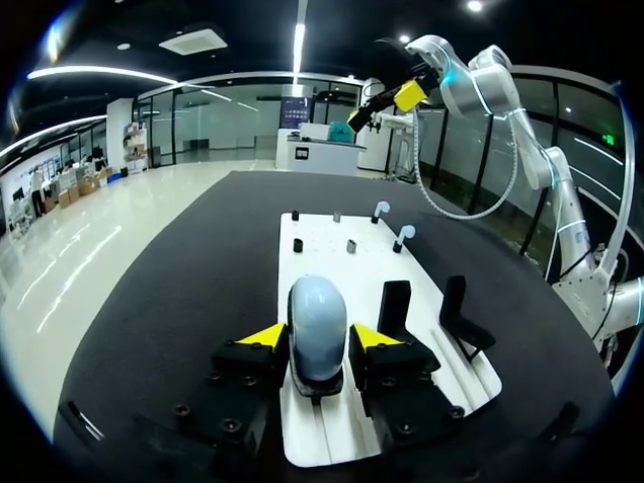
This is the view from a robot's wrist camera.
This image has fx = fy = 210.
Which sits closer to the camera, the point at (370,162) or the point at (228,224), in this frame?
the point at (228,224)
the point at (474,296) or the point at (369,143) nearer to camera
the point at (474,296)
So which is further, the point at (283,70) or the point at (245,319)?
the point at (283,70)
